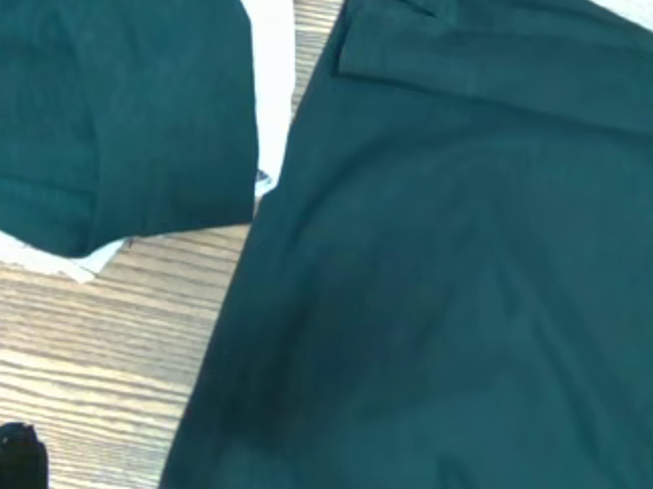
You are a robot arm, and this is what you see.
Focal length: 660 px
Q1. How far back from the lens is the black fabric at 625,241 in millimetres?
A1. 370 mm.

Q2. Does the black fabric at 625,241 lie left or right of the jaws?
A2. Right.

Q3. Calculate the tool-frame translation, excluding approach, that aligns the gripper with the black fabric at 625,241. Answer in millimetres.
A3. Right 148 mm, then down 97 mm.

